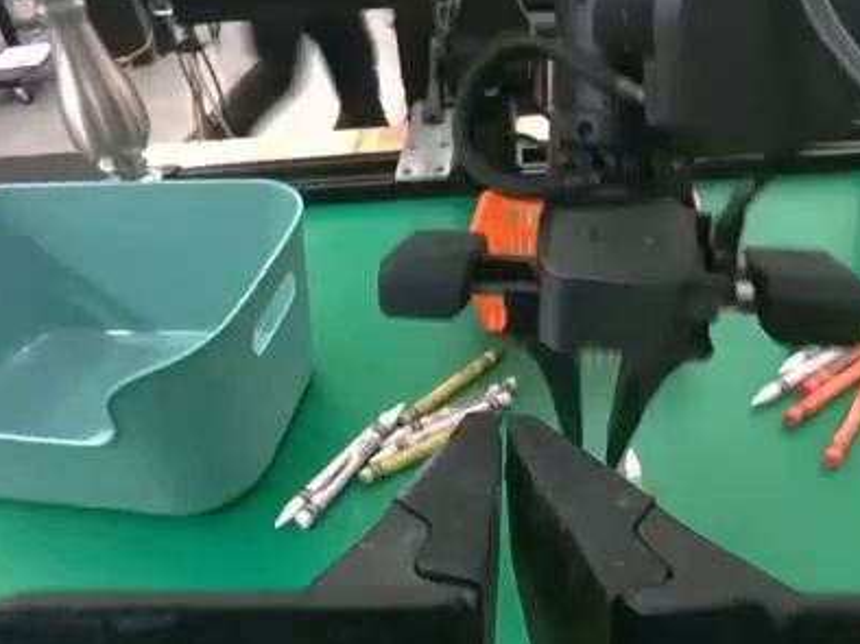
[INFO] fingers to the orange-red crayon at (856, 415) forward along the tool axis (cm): 24.7
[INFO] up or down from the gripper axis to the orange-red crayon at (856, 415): down
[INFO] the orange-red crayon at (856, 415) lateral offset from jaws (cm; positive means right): 21.7
